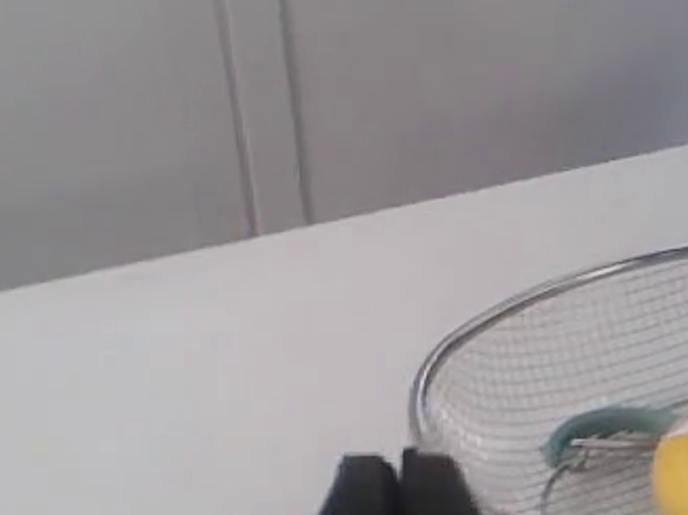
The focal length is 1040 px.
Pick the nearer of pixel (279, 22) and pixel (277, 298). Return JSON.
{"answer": "pixel (277, 298)"}
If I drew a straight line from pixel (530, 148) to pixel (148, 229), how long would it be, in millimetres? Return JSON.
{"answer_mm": 384}
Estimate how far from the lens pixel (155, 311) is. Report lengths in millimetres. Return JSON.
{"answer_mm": 648}
